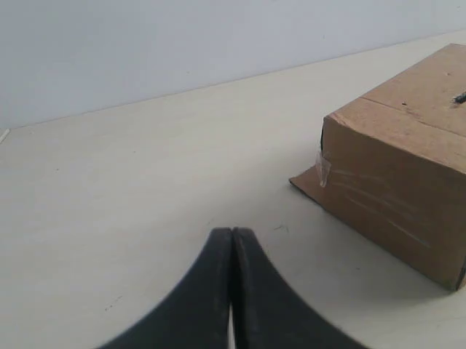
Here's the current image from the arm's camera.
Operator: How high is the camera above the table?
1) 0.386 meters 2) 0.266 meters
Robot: 2
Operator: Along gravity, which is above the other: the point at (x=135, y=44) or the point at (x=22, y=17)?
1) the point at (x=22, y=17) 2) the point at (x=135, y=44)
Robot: 1
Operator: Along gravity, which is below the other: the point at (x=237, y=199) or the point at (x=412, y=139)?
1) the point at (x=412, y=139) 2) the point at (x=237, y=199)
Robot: 2
